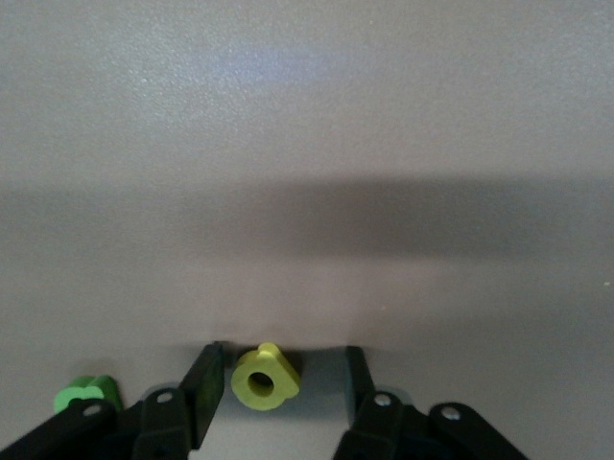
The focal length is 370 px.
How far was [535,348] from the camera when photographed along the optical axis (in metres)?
0.148

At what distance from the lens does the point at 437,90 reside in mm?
130

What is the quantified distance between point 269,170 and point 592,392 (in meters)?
0.158

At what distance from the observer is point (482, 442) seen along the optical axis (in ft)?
0.310

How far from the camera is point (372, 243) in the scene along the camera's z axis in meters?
0.143

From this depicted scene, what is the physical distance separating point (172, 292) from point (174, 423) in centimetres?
6.0

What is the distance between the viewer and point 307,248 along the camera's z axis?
0.145 meters

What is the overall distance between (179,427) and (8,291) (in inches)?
4.52

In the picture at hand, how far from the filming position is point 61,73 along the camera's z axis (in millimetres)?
137

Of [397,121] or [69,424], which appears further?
[397,121]

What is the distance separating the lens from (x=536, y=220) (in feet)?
0.450

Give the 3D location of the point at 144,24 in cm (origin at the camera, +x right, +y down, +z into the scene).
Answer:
(-5.9, -7.4, 13.1)

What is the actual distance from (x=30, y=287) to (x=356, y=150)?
14.7 cm

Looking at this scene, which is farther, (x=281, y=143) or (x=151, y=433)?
(x=281, y=143)

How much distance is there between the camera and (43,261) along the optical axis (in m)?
0.153

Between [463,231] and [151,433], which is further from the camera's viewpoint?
[463,231]

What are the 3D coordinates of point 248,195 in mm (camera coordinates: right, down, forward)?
(-23, -14, 142)

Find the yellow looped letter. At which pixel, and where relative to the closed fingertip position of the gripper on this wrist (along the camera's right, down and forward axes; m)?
[265,377], offset (-0.008, 0.003, -0.006)
